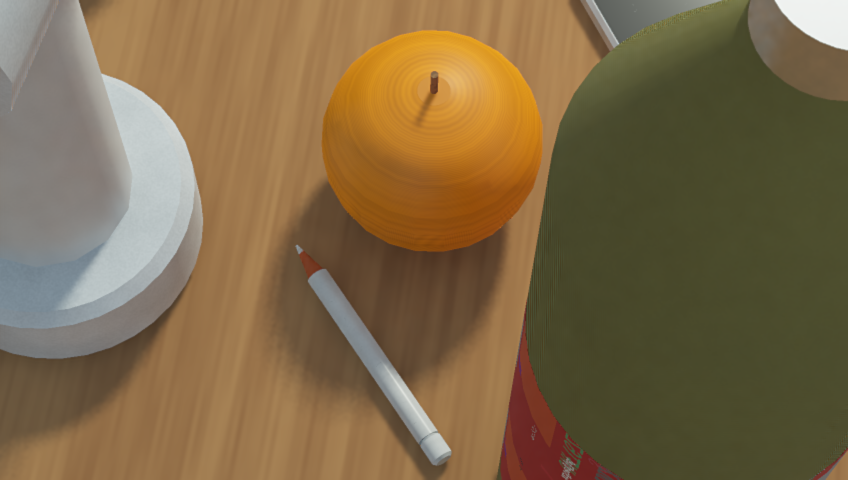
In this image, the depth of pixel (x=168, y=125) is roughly 0.584 m.
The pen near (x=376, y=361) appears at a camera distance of 0.577 m.
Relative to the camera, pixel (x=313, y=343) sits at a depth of 0.587 m.
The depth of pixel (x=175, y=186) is 0.572 m.
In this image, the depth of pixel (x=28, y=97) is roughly 0.470 m.
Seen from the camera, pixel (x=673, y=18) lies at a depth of 0.354 m.
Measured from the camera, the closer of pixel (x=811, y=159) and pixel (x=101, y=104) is pixel (x=811, y=159).
